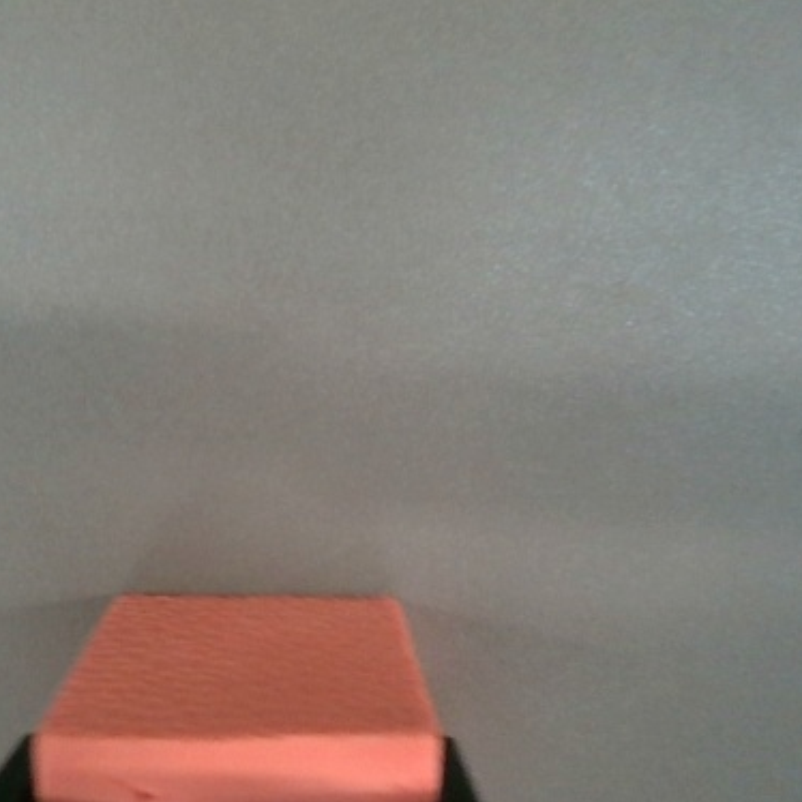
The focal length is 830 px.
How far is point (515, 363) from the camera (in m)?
0.162
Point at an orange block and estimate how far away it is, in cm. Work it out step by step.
Location: (236, 747)
Endpoints: (37, 794), (436, 794)
Size in the image = 436 − 37 = 399 px
Actual size ≈ 5.8 cm
Depth = focal length × actual size / size in the image = 830 × 5.8 / 399 = 12.1 cm
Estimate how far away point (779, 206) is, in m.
0.155
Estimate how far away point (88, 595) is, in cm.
17.6
